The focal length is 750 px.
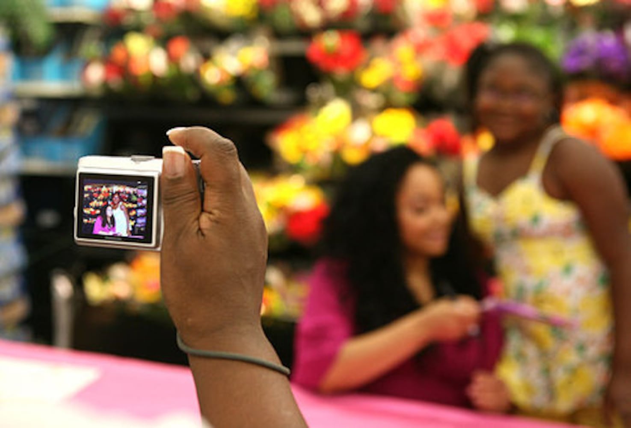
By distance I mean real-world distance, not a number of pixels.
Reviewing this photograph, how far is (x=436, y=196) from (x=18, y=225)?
10.3 feet

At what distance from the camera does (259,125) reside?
3578mm

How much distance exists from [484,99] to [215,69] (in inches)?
74.9

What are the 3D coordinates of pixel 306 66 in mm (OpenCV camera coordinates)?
(-42, -724, 3668)

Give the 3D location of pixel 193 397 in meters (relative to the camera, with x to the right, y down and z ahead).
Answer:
(-0.20, 0.31, 1.25)

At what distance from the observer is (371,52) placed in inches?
123

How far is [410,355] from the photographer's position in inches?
64.5

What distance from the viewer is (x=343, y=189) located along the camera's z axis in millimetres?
1872

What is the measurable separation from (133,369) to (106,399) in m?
0.15

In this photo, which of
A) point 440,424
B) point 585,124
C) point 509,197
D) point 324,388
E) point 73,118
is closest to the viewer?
point 440,424

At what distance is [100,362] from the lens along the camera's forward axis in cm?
143

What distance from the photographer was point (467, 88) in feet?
6.46

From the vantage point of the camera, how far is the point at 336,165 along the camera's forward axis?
9.48ft

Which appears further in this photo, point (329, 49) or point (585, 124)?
point (329, 49)

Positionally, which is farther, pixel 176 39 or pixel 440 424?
pixel 176 39

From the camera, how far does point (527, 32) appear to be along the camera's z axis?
2.70m

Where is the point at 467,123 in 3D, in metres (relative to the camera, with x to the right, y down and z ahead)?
(0.57, -0.34, 2.79)

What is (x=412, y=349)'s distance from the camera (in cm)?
163

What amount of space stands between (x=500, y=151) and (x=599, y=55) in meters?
0.92

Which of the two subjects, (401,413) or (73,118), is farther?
(73,118)

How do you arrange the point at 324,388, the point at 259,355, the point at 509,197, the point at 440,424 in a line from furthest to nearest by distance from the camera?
the point at 509,197, the point at 324,388, the point at 440,424, the point at 259,355

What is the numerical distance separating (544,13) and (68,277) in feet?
7.69

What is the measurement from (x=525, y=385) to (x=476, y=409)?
210mm
